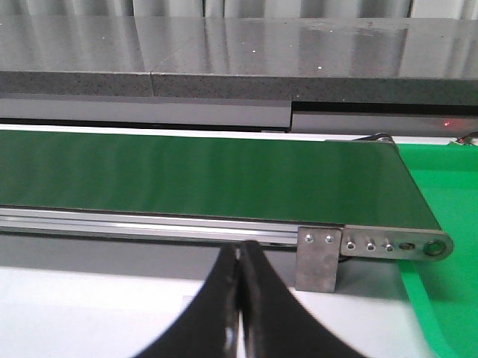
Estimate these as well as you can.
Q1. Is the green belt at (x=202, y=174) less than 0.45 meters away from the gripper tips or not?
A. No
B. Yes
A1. B

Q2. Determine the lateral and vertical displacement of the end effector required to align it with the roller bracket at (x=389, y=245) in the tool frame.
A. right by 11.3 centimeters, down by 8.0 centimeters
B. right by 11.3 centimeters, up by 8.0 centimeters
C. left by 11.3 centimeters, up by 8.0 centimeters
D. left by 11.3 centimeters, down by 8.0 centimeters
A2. A

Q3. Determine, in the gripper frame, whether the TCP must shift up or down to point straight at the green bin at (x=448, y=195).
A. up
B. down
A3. B

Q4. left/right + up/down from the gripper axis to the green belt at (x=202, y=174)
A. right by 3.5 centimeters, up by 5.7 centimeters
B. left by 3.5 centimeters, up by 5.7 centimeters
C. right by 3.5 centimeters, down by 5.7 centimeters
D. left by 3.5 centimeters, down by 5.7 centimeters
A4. D

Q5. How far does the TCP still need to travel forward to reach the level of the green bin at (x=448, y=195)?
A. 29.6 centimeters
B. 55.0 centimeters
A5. A

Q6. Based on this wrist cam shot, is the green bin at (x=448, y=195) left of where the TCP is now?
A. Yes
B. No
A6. B

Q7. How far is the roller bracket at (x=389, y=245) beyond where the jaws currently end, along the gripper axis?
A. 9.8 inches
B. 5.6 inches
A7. B

